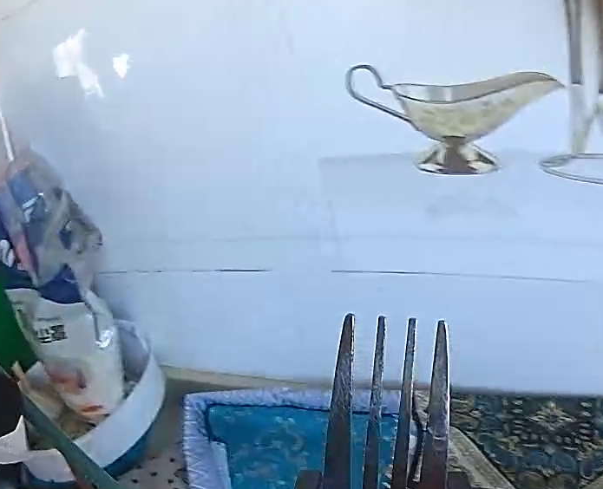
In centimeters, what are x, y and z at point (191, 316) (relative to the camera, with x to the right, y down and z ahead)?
(-11.0, 6.8, 52.4)

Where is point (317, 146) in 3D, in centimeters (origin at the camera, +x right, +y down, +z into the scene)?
(1.0, -7.0, 37.4)

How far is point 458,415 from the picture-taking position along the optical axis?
0.419 metres

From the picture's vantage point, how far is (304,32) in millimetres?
335

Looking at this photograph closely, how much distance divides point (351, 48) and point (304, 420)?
34.8 centimetres

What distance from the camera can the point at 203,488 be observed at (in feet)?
1.423

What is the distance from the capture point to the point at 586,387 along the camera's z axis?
1.216 feet

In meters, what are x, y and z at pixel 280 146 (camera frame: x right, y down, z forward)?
(-0.016, -0.072, 0.387)

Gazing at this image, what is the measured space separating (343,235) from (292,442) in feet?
0.729

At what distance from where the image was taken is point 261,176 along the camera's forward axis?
1.337 ft

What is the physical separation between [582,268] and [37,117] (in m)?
0.494

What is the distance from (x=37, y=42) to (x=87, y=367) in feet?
0.983

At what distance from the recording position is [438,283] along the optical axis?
388mm

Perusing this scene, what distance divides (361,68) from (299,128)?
0.065 metres

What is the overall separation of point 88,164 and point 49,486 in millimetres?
307

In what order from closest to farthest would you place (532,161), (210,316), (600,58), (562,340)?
(600,58) → (532,161) → (562,340) → (210,316)

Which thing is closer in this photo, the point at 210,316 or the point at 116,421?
the point at 116,421

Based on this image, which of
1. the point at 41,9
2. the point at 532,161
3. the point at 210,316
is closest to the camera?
the point at 532,161

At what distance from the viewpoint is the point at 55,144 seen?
48.2 cm

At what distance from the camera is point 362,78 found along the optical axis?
1.100 ft

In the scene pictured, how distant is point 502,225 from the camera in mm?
343

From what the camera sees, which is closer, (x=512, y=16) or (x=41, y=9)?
(x=512, y=16)

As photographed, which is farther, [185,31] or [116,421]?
[116,421]
